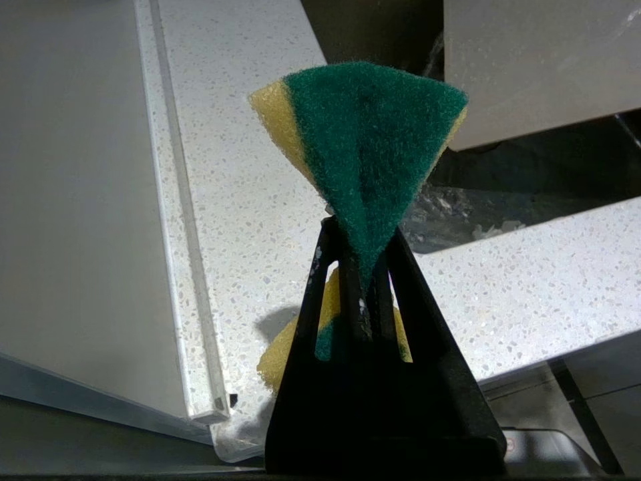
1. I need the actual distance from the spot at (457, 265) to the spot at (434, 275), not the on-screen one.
0.9 in
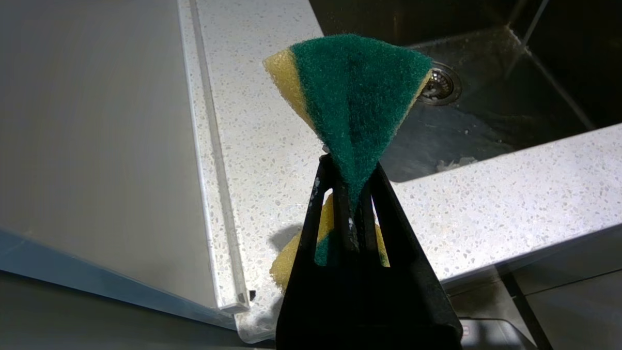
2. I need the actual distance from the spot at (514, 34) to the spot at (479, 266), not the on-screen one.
26.9 in
